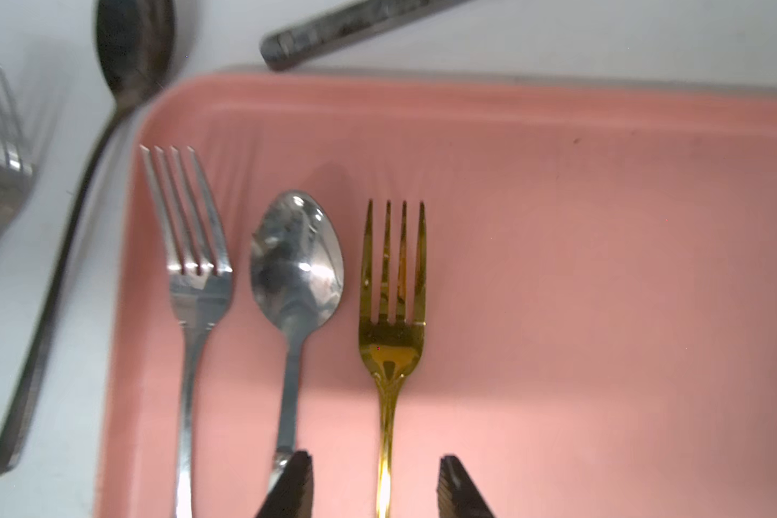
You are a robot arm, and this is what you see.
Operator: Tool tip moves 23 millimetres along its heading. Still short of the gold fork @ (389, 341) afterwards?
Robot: Yes.
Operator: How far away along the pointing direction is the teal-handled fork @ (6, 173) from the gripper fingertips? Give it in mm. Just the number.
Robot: 101
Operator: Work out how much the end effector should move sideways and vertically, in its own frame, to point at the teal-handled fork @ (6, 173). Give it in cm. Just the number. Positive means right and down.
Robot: (-16.9, -4.8)
